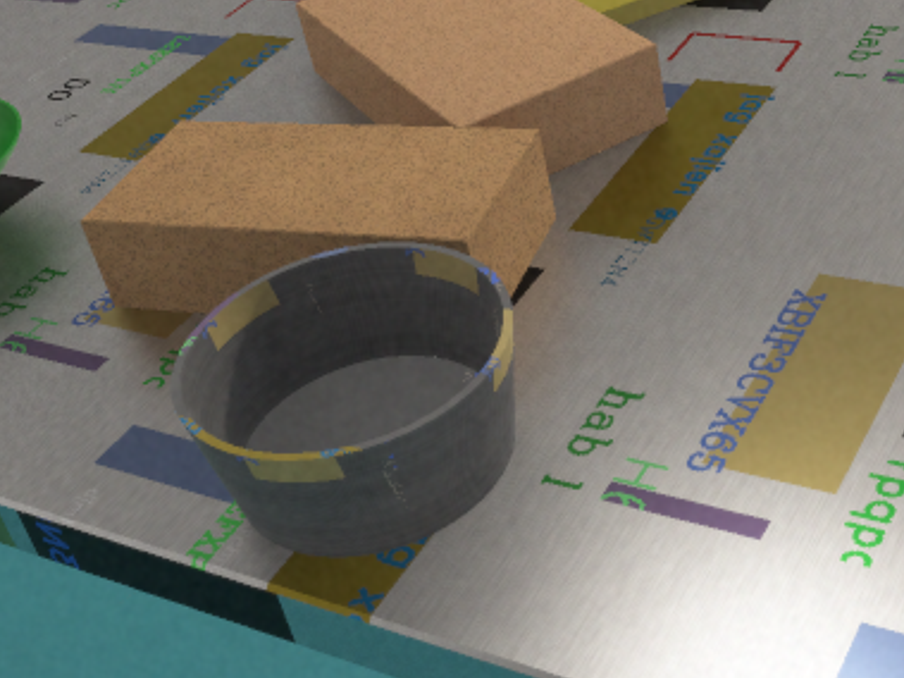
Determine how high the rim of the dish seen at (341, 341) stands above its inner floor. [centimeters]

Roughly 5 cm

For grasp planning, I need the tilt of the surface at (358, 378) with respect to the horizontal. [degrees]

Roughly 1 deg

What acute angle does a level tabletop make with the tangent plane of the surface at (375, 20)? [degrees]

Roughly 0 deg

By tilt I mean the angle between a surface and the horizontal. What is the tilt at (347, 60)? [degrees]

Roughly 89 deg

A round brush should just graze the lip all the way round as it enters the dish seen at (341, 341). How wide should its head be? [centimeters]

Roughly 12 cm

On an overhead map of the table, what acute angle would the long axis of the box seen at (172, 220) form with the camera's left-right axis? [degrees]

Roughly 22 deg

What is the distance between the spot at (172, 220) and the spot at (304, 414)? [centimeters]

Roughly 12 cm

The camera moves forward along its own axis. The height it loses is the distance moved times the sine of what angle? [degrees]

Roughly 36 deg

